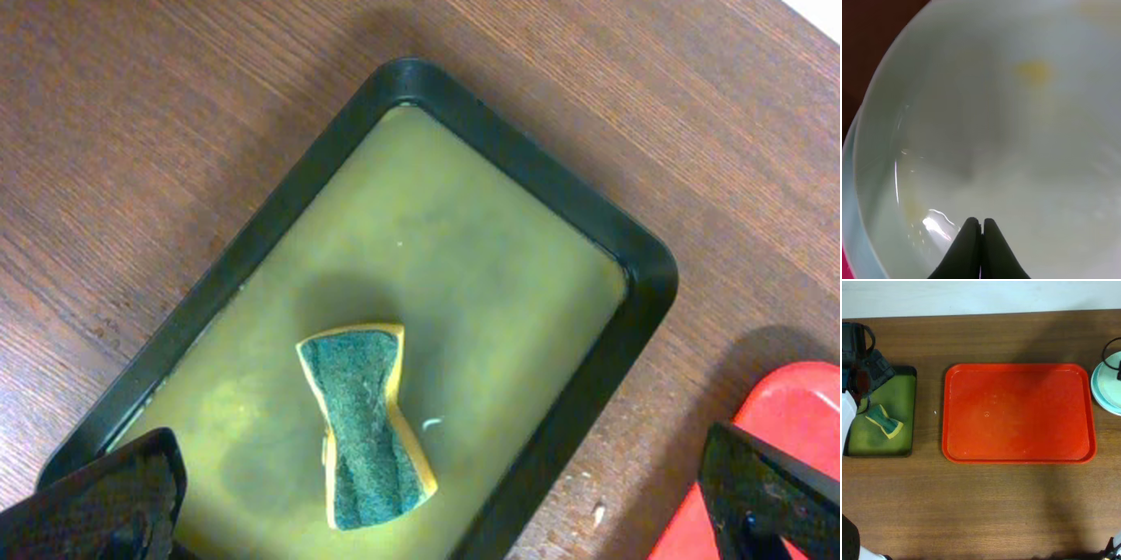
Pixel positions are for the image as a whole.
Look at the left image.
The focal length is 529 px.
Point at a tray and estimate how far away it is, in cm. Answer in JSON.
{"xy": [494, 237], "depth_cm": 29.9}
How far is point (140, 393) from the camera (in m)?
0.252
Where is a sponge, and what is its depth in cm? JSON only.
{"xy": [365, 422], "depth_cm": 25.1}
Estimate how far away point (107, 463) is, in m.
0.077
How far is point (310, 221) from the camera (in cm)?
28.5
